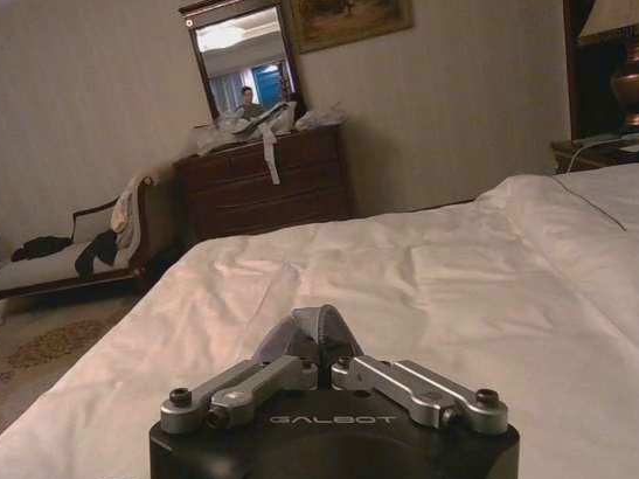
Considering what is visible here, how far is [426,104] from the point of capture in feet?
11.159

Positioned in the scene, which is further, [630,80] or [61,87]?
[61,87]

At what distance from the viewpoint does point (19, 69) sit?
11.634 ft

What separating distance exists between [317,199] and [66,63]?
2308 millimetres

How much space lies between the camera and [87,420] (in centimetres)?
74.6

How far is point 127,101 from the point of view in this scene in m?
3.559

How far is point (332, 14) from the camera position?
10.665 ft

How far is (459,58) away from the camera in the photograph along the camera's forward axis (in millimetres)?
3291

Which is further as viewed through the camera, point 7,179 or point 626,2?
point 7,179

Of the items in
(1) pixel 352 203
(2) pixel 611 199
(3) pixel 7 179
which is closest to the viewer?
(2) pixel 611 199

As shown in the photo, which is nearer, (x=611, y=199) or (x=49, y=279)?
(x=611, y=199)

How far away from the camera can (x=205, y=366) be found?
0.847 m

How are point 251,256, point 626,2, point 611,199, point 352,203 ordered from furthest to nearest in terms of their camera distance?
point 352,203 → point 626,2 → point 251,256 → point 611,199

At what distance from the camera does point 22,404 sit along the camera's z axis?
213.5 cm

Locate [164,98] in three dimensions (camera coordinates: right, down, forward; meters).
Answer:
(-1.220, -1.106, 3.533)

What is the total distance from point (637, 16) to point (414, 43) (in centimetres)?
163.1

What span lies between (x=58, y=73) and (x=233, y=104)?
1.458 m

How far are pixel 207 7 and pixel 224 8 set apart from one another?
0.412ft

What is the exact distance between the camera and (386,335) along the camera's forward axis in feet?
2.731

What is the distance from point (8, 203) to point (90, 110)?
47.79 inches

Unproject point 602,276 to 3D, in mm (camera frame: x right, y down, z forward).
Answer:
(479, 63, 795)

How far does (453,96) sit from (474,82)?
16.7 centimetres

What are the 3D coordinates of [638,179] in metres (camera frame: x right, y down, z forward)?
(0.832, -0.157, 1.232)
